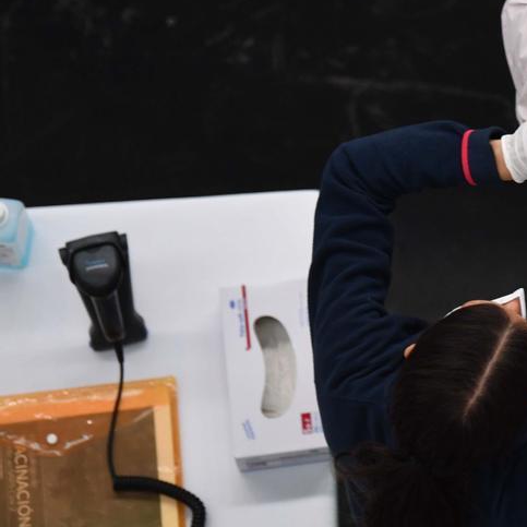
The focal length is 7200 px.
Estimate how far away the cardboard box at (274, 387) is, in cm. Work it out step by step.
Edges: (258, 285), (281, 466)
True size: about 24.5 cm
Size in pixels = sqrt((281 - 258)^2 + (466 - 285)^2) = 182 px
Depth = focal length * true size / size in pixels = 7200 * 24.5 / 182 = 969.2 cm
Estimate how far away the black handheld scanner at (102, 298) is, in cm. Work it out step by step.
Edges: (89, 235), (115, 349)
True size: about 15.6 cm
Size in pixels = sqrt((115 - 89)^2 + (349 - 235)^2) = 117 px
Depth = focal length * true size / size in pixels = 7200 * 15.6 / 117 = 960.0 cm
